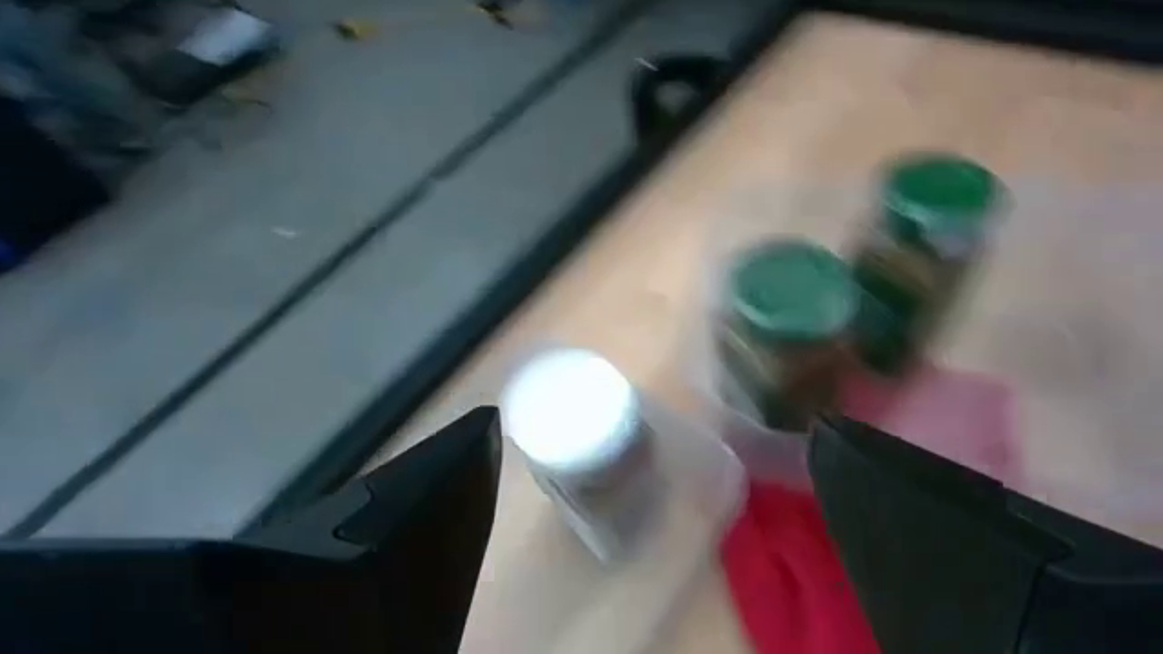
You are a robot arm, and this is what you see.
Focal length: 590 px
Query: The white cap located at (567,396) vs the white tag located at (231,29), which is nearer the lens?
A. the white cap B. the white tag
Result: A
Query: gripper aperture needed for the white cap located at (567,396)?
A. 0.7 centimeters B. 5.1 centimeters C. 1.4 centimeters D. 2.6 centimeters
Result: B
